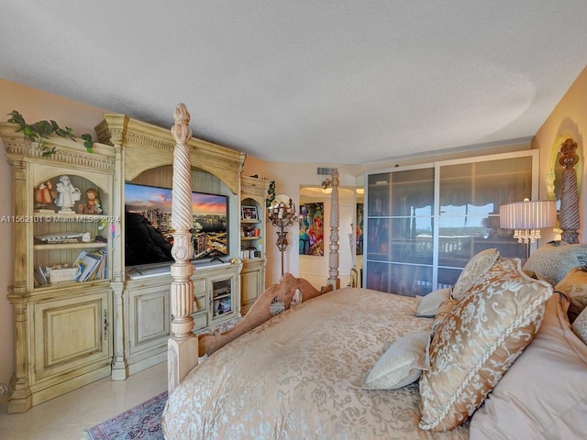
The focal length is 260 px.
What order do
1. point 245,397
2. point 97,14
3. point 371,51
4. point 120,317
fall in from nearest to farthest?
1. point 245,397
2. point 97,14
3. point 371,51
4. point 120,317

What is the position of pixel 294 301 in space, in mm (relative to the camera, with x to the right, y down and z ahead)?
(12, 701, 2264)

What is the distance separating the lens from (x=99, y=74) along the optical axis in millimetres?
1902

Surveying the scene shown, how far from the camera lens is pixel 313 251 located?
6.80 meters

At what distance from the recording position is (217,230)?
11.4 feet

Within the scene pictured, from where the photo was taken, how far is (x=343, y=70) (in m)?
1.82

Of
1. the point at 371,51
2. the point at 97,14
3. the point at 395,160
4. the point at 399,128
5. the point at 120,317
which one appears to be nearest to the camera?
the point at 97,14

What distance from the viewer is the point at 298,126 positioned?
2.92m

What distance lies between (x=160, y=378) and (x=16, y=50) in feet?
8.74

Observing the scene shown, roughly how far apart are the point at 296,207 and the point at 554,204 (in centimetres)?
323

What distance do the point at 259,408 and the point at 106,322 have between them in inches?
77.8

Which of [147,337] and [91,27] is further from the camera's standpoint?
[147,337]

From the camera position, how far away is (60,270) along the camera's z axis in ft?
6.88

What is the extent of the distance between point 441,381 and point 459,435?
0.16 metres

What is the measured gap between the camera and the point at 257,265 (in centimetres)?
391

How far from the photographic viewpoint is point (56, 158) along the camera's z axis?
2.06 meters

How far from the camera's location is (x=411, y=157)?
419cm

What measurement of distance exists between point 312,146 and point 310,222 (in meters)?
3.34

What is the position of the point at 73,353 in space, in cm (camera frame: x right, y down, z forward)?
(-179, 109, 214)

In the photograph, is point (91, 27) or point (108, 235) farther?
point (108, 235)

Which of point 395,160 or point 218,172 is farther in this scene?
point 395,160

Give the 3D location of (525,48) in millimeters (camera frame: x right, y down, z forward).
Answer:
(1407, -1045, 1593)

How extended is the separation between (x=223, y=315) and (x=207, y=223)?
1.19 m
